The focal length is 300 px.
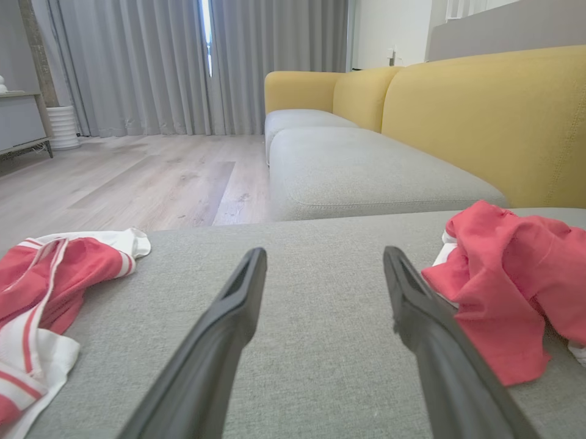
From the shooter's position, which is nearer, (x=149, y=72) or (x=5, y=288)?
(x=5, y=288)

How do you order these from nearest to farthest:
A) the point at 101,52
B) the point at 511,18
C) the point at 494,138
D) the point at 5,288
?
1. the point at 5,288
2. the point at 494,138
3. the point at 511,18
4. the point at 101,52

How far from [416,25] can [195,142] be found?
7.366ft

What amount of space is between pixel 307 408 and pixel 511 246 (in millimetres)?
166

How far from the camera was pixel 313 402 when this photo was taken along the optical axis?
0.182 m

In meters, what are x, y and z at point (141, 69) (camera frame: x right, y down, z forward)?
(-1.588, -1.584, 3.337)

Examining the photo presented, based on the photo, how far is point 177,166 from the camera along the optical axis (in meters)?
2.273

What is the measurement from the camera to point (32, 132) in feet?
7.686

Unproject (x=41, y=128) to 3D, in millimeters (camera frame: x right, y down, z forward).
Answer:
(-1928, -695, 2439)

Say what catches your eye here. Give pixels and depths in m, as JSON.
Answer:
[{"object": "yellow backrest", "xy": [531, 122], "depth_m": 0.658}]

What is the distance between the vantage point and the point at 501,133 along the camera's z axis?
0.754 meters

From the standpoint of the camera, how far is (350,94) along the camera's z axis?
7.159ft

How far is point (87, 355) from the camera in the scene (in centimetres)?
22.3

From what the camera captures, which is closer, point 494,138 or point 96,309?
point 96,309

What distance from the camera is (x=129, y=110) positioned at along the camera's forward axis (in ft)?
11.389

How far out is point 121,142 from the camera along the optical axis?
3153mm

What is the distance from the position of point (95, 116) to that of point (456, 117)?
3749 millimetres

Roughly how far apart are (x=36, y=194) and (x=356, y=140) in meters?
1.761
